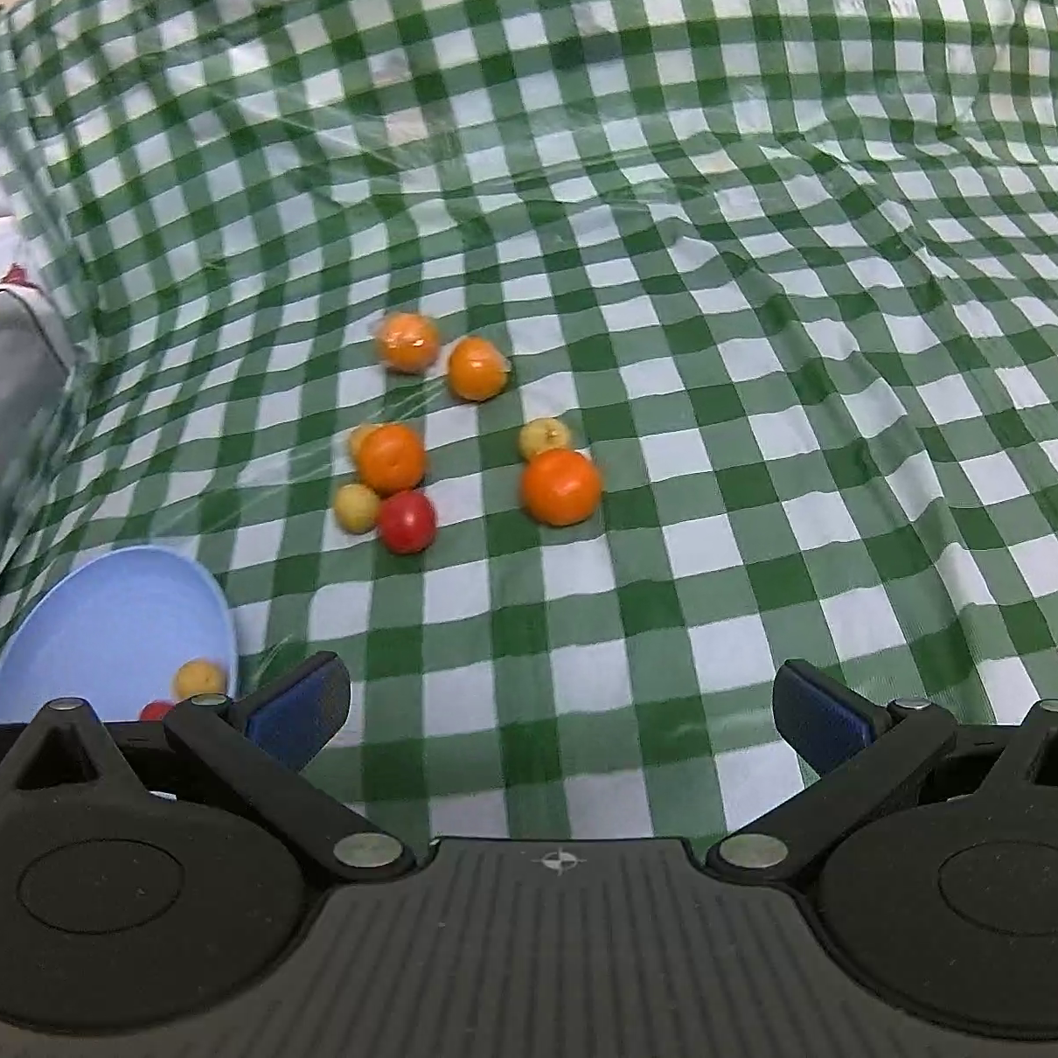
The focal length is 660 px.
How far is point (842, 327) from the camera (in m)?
0.364
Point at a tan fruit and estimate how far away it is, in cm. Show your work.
Location: (540, 436)
Endpoints: (518, 444), (569, 428)
Size in pixels = √((569 − 518)² + (444 − 428)²) = 53 px
Physical size ≈ 2.7 cm
Distance = focal length × physical size / size in pixels = 660 × 2.7 / 53 = 33.6 cm
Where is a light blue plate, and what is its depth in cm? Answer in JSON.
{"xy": [108, 637], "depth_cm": 30.5}
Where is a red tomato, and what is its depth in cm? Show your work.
Location: (404, 518)
Endpoints: (400, 491), (413, 553)
Size in pixels = √((413 − 400)² + (553 − 491)²) = 63 px
Physical size ≈ 3.1 cm
Distance = focal length × physical size / size in pixels = 660 × 3.1 / 63 = 32.5 cm
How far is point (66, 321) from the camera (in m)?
0.448
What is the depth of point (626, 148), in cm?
50.1
